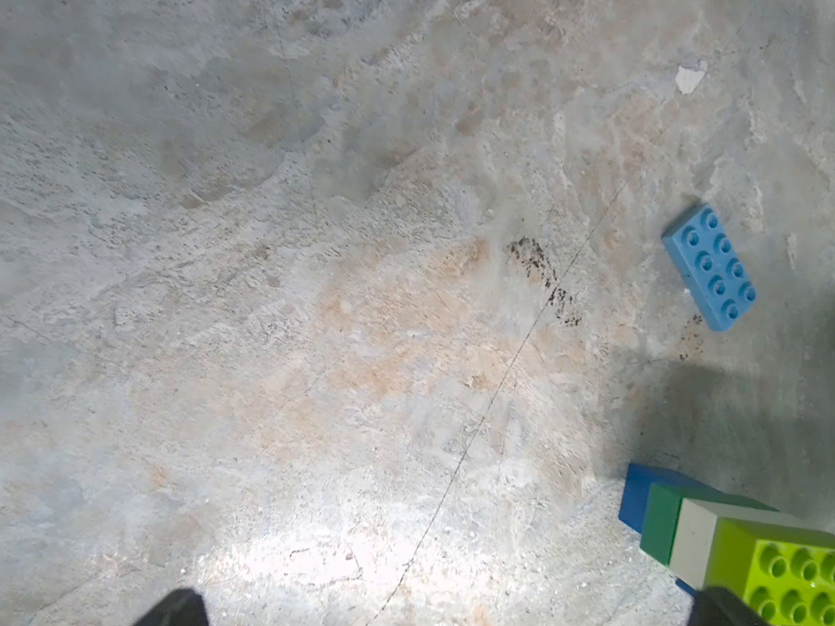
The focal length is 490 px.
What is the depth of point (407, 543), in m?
0.25
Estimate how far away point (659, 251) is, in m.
0.29
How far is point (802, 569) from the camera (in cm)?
19.2
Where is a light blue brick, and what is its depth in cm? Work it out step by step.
Position in the image: (697, 239)
Edges: (682, 214), (738, 318)
Apparent span = sqrt((738 - 682)^2 + (318 - 214)^2) = 118 px
True span: about 6.7 cm
Distance from the camera = focal length * true span / apparent span = 490 * 6.7 / 118 = 27.8 cm
